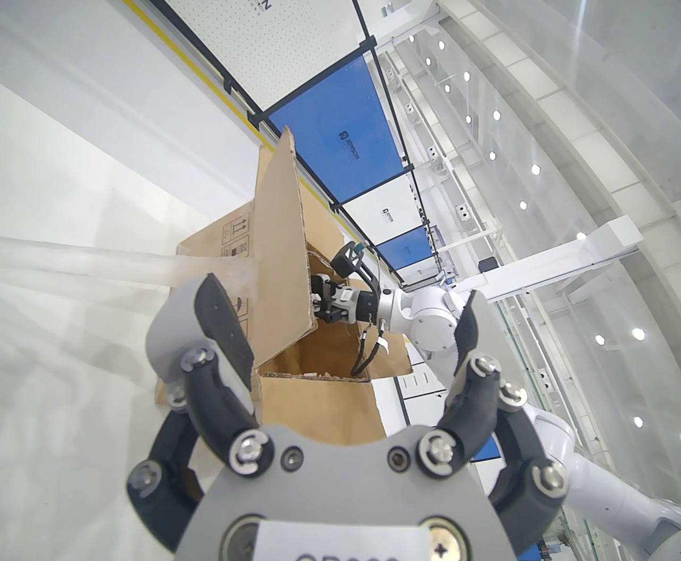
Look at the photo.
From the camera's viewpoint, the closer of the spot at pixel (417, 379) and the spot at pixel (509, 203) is the spot at pixel (417, 379).
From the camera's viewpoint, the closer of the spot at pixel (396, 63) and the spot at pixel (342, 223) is the spot at pixel (342, 223).
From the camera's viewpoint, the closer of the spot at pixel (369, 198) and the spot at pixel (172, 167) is the spot at pixel (172, 167).
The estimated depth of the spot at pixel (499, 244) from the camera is 6.16 metres.
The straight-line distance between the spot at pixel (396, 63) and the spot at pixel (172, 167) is 7.78 metres.
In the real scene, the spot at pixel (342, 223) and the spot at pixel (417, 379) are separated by 2.25 metres, point to point.
